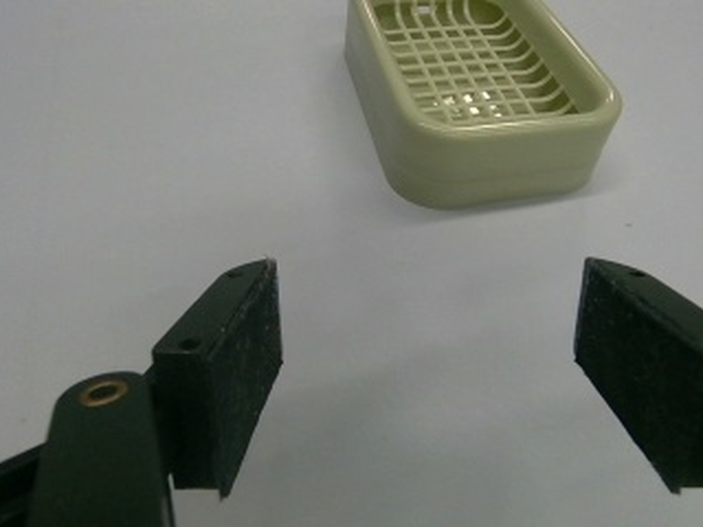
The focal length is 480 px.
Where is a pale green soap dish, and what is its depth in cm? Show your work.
Location: (491, 104)
Edge pixels: (361, 104), (620, 104)
Size in pixels = 620 - 361 = 259 px
Real size ≈ 10.0 cm
Distance = focal length · real size / size in pixels = 480 · 10.0 / 259 = 18.5 cm
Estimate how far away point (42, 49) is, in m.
0.22
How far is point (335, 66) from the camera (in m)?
0.23
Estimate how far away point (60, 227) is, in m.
0.17
